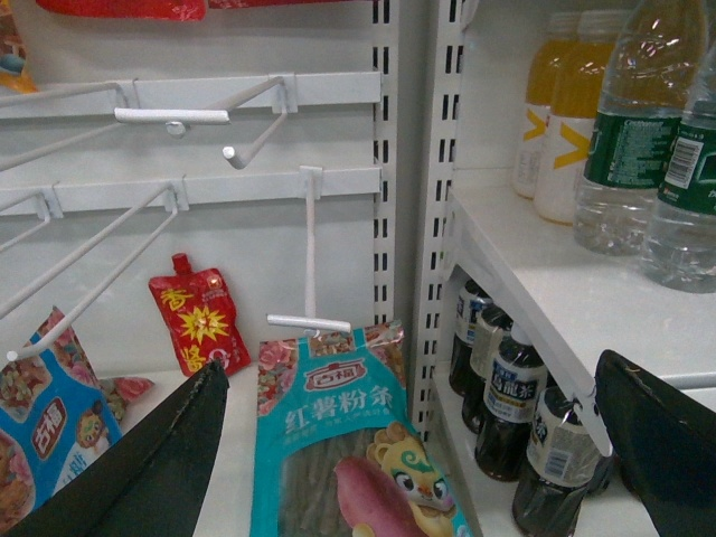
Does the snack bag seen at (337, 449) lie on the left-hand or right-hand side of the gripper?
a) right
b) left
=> b) left
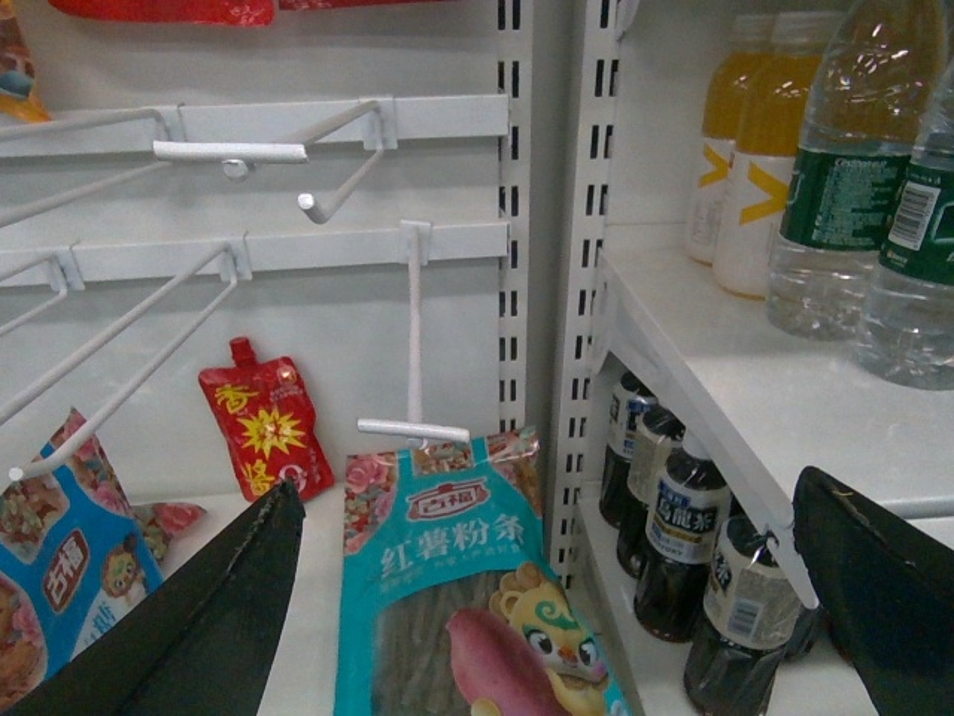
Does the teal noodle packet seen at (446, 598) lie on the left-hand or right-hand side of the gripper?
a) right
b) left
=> b) left
